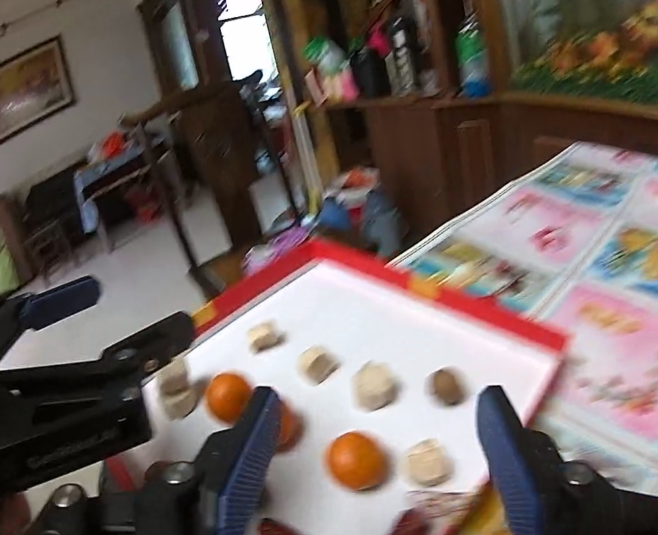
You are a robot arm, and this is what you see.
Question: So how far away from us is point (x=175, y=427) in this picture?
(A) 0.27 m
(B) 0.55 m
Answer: A

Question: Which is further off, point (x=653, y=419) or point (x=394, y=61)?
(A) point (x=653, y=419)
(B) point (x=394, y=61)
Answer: B

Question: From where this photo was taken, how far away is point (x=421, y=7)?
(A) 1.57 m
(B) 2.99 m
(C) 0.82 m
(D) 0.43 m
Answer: A

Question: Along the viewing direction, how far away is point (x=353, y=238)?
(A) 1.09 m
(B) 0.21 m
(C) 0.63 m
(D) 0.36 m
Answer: A

